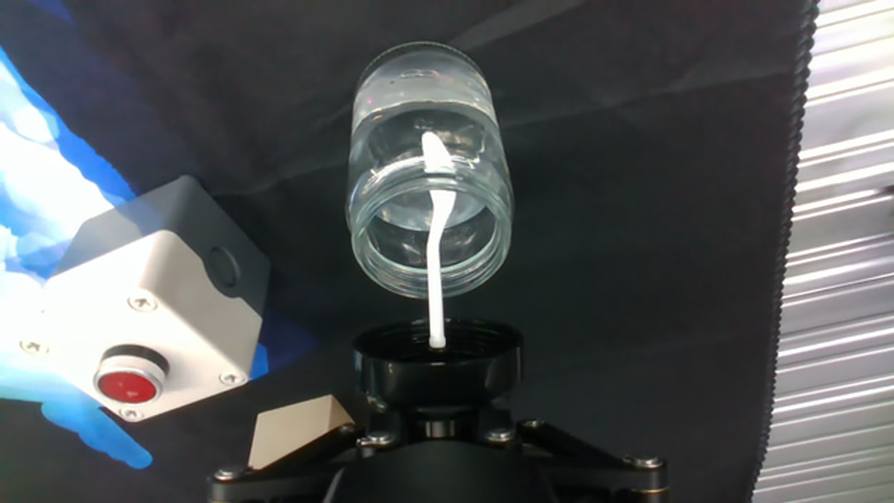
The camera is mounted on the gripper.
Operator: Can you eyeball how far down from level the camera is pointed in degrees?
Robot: 47
